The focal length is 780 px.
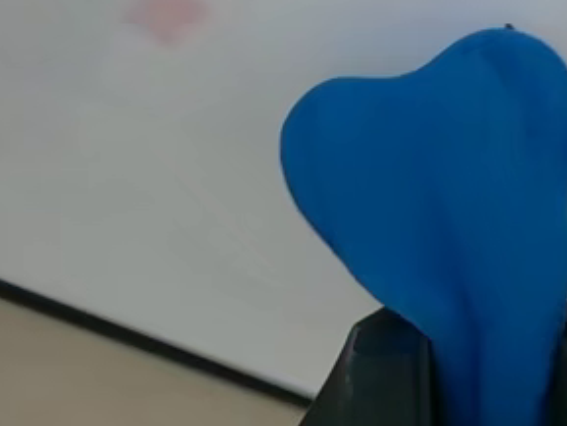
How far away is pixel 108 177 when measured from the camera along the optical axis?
0.119 meters

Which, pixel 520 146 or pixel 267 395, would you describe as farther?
pixel 267 395

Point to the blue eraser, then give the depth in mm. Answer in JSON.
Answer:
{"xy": [448, 197], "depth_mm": 84}

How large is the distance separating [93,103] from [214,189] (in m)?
0.020

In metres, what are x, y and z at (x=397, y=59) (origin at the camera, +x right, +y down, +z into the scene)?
(0.015, -0.019, 0.098)

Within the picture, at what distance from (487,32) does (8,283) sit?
9.0 centimetres

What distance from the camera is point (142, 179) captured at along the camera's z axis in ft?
0.385

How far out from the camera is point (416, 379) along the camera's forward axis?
0.069m

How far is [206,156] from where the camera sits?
0.112 meters

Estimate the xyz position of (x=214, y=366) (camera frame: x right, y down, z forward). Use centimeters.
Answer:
(-1.2, 2.7, 13.8)

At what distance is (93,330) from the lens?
5.46 inches

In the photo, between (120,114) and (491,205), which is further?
(120,114)

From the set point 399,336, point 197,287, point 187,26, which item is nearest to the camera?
point 399,336

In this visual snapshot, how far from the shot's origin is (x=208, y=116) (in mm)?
109

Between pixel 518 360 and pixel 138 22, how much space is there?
64 millimetres

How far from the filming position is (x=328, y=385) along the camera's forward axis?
0.243 feet

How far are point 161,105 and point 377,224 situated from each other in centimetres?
3.9

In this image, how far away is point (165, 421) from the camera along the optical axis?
0.135 m
